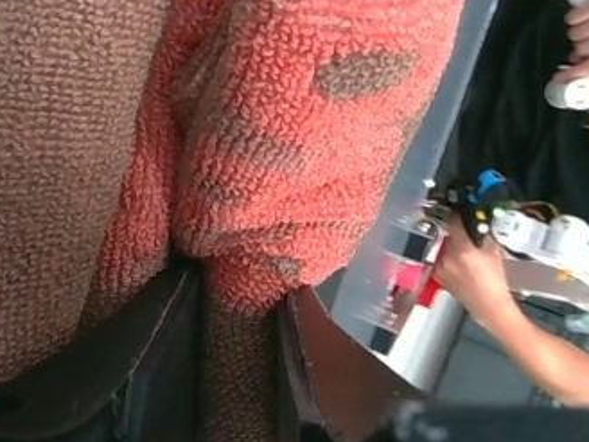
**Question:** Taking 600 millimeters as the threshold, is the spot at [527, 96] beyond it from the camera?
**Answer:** yes

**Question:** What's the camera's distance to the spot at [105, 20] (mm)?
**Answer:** 91 millimeters or so.

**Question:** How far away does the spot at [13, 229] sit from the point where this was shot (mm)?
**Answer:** Its depth is about 92 millimeters.

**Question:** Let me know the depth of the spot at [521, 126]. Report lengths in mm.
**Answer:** 1130 millimeters from the camera.

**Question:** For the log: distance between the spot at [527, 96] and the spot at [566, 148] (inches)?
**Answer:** Straight line: 4.0 inches.

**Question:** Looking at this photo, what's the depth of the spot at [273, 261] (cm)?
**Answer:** The depth is 12.1 centimeters.

